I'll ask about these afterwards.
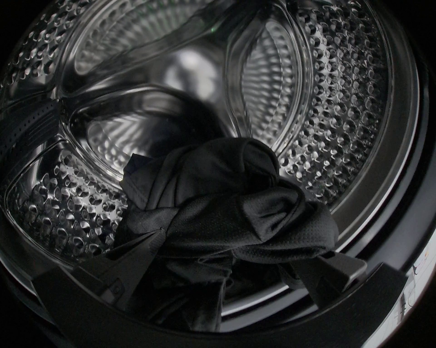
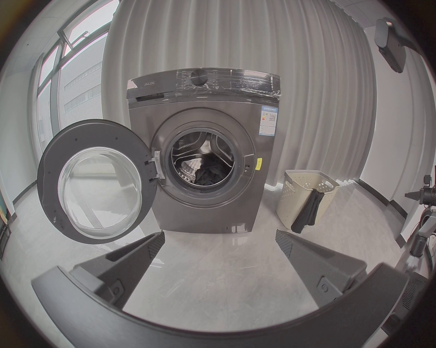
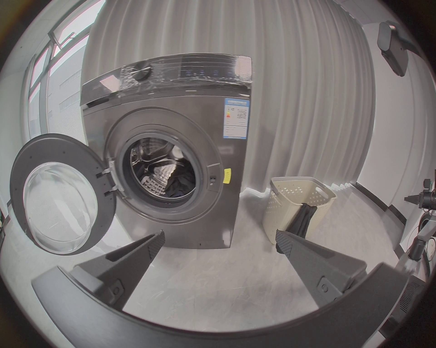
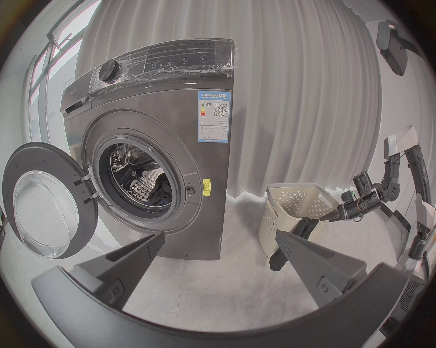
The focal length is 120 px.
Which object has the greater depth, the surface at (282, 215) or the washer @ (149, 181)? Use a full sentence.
In terms of distance to the camera, between the surface at (282, 215) and the washer @ (149, 181) the larger belongs to the washer @ (149, 181).
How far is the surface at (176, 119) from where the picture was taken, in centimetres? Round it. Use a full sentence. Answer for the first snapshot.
As far as I can tell, the surface at (176, 119) is 17cm from the camera.
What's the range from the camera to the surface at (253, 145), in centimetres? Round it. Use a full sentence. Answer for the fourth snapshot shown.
Relative to the camera, the surface at (253, 145) sits at a depth of 88cm.
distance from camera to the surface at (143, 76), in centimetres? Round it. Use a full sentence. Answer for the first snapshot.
The z-distance from the camera to the surface at (143, 76) is 12cm.
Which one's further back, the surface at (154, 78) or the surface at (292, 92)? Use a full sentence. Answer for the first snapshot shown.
Of the pair the surface at (154, 78) and the surface at (292, 92), the one farther out is the surface at (292, 92).
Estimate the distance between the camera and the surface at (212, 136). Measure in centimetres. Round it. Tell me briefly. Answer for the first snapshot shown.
The surface at (212, 136) appears at a camera distance of 19cm.
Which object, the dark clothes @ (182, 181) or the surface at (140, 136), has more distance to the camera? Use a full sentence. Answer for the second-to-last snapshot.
Comparing how far the dark clothes @ (182, 181) and the surface at (140, 136) are from the camera, the farther is the dark clothes @ (182, 181).
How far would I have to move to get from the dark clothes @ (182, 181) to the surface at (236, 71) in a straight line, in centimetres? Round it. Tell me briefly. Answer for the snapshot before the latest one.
Straight-line distance, the dark clothes @ (182, 181) to the surface at (236, 71): 47cm.
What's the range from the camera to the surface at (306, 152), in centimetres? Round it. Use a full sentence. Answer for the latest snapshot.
Relative to the camera, the surface at (306, 152) sits at a depth of 85cm.
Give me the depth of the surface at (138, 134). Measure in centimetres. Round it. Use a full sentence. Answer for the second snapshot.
The z-distance from the camera to the surface at (138, 134) is 41cm.
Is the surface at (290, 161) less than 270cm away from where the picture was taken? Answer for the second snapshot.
yes
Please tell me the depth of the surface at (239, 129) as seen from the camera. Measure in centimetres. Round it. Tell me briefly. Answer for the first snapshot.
The depth of the surface at (239, 129) is 20cm.
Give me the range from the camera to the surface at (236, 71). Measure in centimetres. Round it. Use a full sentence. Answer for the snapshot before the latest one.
Seen from the camera, the surface at (236, 71) lies at a depth of 24cm.
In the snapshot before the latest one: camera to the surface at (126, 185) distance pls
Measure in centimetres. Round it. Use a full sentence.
The distance from the camera to the surface at (126, 185) is 39cm.
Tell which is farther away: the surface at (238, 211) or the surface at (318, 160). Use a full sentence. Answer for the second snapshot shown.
Between the surface at (238, 211) and the surface at (318, 160), the more distant from the lens is the surface at (318, 160).
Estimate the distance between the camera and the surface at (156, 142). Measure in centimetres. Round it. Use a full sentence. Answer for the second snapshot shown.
The image puts the surface at (156, 142) at a depth of 44cm.
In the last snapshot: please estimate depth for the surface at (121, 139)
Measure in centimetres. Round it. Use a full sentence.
The range from the camera to the surface at (121, 139) is 25cm.
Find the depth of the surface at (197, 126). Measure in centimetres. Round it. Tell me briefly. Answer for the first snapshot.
The surface at (197, 126) is at a depth of 18cm.
